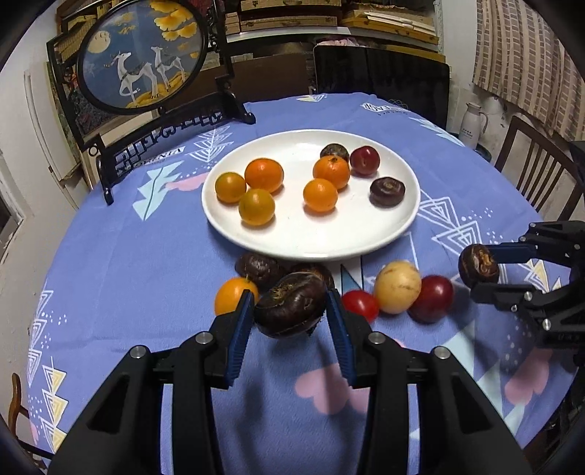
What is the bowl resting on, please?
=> A table with a blue patterned tablecloth.
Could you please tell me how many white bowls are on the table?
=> One white bowl.
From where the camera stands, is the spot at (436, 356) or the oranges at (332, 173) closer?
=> For the spot at (436, 356) versus the oranges at (332, 173), closer to the camera is the spot at (436, 356).
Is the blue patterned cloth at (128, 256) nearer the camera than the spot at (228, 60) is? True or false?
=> true
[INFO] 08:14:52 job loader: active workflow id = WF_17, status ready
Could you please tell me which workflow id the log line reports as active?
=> The active workflow id is WF_17.
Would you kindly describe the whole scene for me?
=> A table covered with a blue patterned cloth holds a white bowl with several round, fruit-like items in orange, brown and dark red. More round items sit in front of the bowl, and black gripper fingers reach in from the bottom, with another black gripper at the right. A round framed picture showing pale horses stands at the upper left.
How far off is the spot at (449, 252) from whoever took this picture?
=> Relative to the camera, the spot at (449, 252) sits at a depth of 194 mm.
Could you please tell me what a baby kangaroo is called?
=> A joey.
